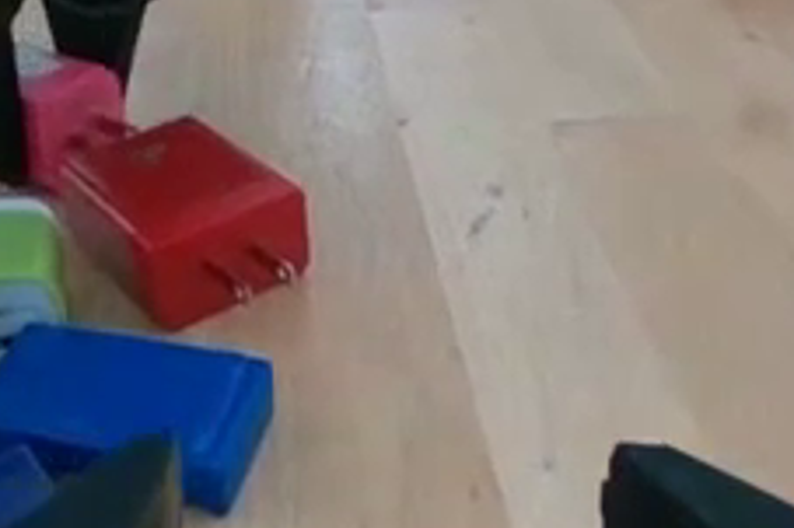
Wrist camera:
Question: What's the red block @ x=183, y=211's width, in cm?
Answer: 5 centimeters

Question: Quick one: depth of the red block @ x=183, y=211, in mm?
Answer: 289 millimeters

